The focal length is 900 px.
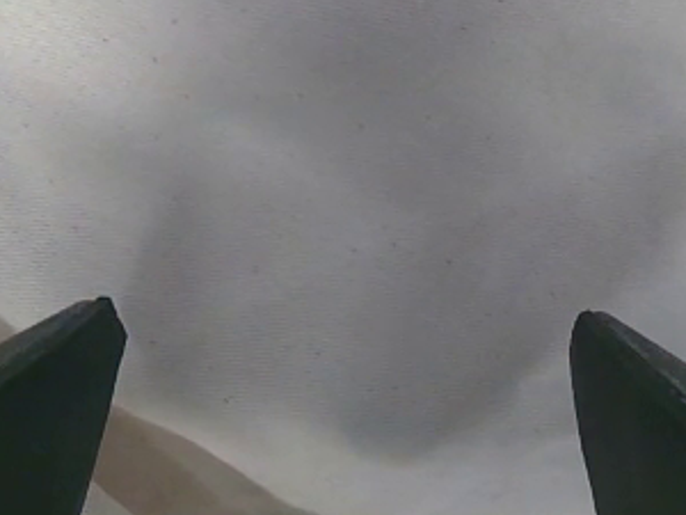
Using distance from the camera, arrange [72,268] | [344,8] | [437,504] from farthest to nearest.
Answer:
[437,504]
[72,268]
[344,8]

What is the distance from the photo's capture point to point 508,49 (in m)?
0.15

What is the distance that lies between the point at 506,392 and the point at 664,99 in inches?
2.54

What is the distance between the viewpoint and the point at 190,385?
178 mm

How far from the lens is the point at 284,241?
0.17m

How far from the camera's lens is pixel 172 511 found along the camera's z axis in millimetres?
193

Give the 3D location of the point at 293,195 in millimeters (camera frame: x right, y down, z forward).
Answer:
(-9, -11, 161)

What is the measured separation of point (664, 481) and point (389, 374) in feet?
0.26

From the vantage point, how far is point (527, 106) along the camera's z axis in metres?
0.15

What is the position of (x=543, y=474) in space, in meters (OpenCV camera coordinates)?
(0.042, 0.045, 0.188)

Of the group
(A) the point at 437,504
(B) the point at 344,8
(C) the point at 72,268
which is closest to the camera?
(B) the point at 344,8

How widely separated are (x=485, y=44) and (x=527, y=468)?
0.09 metres

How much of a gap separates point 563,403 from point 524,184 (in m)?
0.05

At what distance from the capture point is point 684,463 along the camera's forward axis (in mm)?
96

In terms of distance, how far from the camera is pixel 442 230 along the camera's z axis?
164 mm

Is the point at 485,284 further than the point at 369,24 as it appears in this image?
Yes

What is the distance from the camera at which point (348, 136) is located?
6.15 inches

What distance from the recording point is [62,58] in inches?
5.92

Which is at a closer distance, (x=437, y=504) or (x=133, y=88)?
(x=133, y=88)

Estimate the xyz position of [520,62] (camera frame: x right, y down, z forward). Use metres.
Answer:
(0.030, -0.033, 0.150)

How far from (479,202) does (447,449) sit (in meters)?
0.06

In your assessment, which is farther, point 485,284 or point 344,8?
point 485,284
